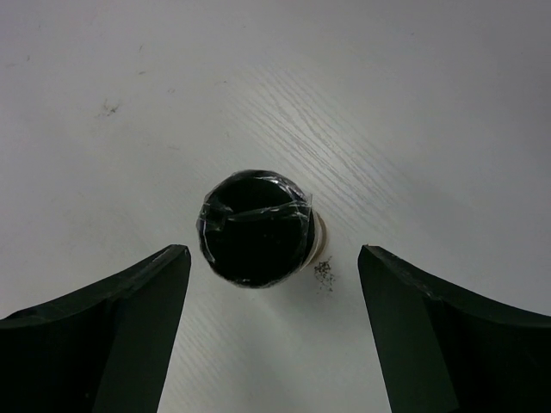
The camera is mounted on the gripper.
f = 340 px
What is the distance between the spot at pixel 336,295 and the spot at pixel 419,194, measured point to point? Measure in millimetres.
approx 79 millimetres
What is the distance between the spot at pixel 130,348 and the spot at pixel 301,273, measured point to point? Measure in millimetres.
approx 133 millimetres
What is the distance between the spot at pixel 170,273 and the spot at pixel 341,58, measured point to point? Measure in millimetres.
approx 177 millimetres
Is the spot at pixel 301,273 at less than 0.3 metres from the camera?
Yes.
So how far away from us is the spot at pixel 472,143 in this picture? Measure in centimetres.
Its depth is about 20 centimetres.
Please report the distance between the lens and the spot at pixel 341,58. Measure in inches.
The camera is 9 inches from the spot at pixel 341,58.
